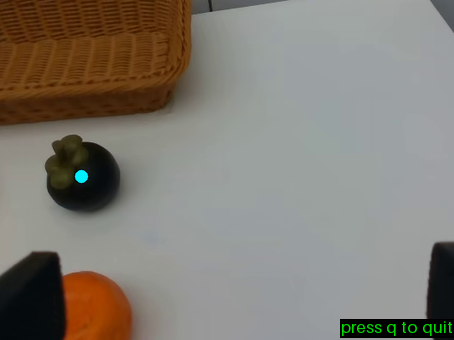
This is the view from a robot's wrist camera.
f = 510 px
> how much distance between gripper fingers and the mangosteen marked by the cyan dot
Roughly 13.7 in
